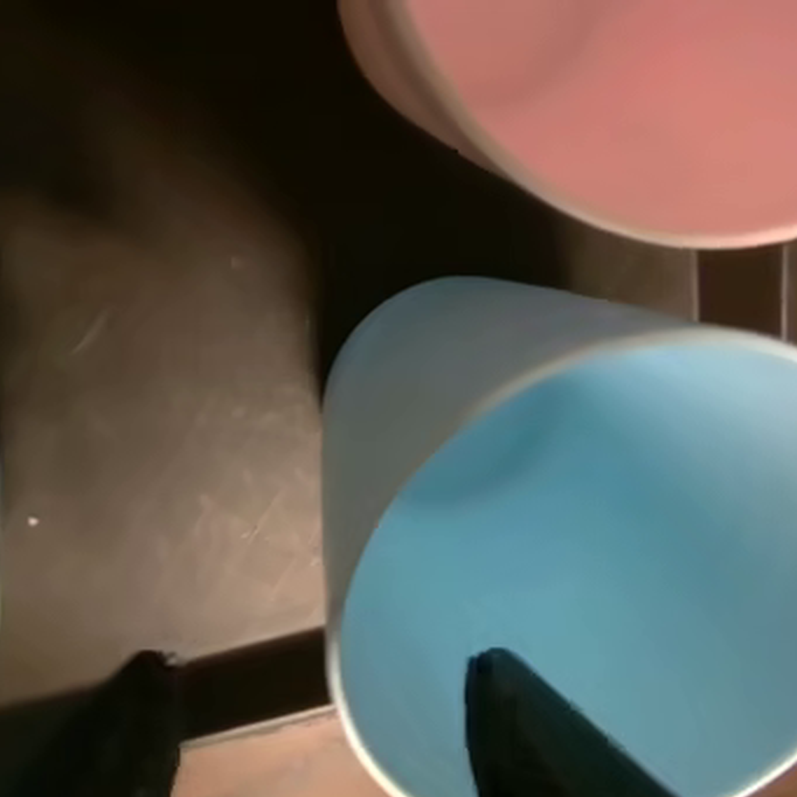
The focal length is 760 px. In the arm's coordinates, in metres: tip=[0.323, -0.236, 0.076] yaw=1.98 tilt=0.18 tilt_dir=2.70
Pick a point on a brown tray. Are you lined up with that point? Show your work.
Brown tray: at (171, 400)
Where the gripper would land: (262, 454)
Error right in the picture ≈ -0.019 m
Error up in the picture ≈ 0.014 m
Picture right, in the arm's axes = (cos(yaw), sin(yaw)) = (cos(1.98), sin(1.98)) = (-0.398, 0.917)
Picture up, in the arm's axes = (-sin(yaw), cos(yaw)) = (-0.917, -0.398)
Move = error right × picture right + error up × picture up = -0.019 × (-0.398, 0.917) + 0.014 × (-0.917, -0.398) = (-0.005, -0.023) m
Goal = tip + move = (0.323, -0.236) + (-0.005, -0.023) = (0.318, -0.259) m
Length of the move = √((-0.005)² + (-0.023)²) = 0.024 m
Lined up (within 0.02 m)? 0.024 ≥ 0.02, so no
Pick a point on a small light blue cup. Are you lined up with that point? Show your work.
Small light blue cup: at (660, 562)
Where the gripper would land: (262, 454)
Error right in the picture ≈ 0.061 m
Error up in the picture ≈ 0.002 m
Picture right, in the arm's axes = (cos(yaw), sin(yaw)) = (cos(1.98), sin(1.98)) = (-0.398, 0.917)
Picture up, in the arm's axes = (-sin(yaw), cos(yaw)) = (-0.917, -0.398)
Move = error right × picture right + error up × picture up = 0.061 × (-0.398, 0.917) + 0.002 × (-0.917, -0.398) = (-0.026, 0.055) m
Goal = tip + move = (0.323, -0.236) + (-0.026, 0.055) = (0.297, -0.181) m
Length of the move = √((-0.026)² + 0.055²) = 0.061 m
Lined up (within 0.02 m)? 0.061 ≥ 0.02, so no
